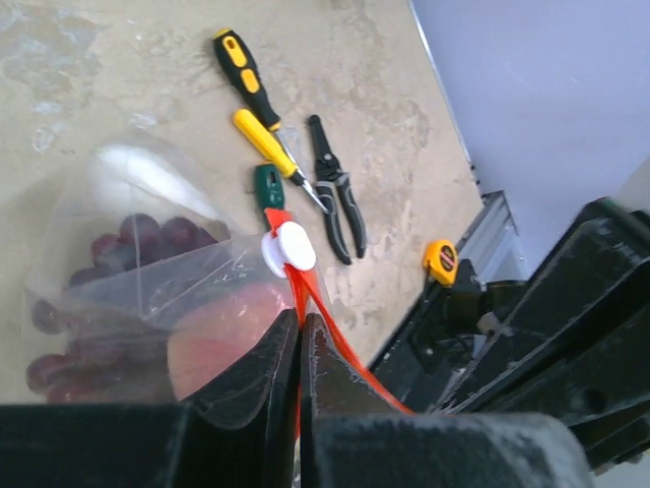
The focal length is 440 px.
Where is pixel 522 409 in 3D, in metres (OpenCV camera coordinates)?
(0.067, 0.056, 0.148)

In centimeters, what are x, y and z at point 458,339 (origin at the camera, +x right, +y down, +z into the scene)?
(19.4, 13.8, 63.5)

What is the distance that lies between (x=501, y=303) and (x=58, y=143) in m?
0.51

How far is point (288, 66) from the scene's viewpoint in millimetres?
490

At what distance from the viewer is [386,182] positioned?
0.59 meters

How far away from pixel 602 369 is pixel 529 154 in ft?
2.31

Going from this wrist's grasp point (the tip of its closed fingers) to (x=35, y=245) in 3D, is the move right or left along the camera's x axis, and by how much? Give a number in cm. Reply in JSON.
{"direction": "left", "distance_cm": 19.8}

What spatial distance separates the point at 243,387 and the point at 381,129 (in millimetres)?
553

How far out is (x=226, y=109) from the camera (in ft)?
1.40

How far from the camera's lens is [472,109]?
0.77 metres

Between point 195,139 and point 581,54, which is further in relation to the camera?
point 581,54

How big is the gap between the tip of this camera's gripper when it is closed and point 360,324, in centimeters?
39.6

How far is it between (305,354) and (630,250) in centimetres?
10.8

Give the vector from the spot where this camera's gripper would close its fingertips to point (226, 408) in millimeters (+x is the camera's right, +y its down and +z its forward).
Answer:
(-8, 1, -77)

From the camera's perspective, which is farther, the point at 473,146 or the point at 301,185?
the point at 473,146

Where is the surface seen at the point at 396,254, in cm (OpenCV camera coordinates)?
(9.7, 1.4, 59.5)

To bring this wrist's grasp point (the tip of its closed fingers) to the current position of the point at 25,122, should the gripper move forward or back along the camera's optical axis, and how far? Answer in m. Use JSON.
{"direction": "forward", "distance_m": 0.162}

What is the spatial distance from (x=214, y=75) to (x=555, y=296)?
375 millimetres

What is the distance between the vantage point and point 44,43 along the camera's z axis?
323mm

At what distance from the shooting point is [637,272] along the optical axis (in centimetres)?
13.8

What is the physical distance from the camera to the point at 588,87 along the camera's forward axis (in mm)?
649

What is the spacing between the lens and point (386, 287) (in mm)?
575

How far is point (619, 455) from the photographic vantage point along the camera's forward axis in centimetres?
16.2

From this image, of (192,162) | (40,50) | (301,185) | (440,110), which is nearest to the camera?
(40,50)

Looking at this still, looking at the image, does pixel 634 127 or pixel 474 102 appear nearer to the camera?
pixel 634 127

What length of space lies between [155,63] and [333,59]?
23.5 centimetres

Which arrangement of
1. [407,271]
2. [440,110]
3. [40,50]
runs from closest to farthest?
1. [40,50]
2. [407,271]
3. [440,110]
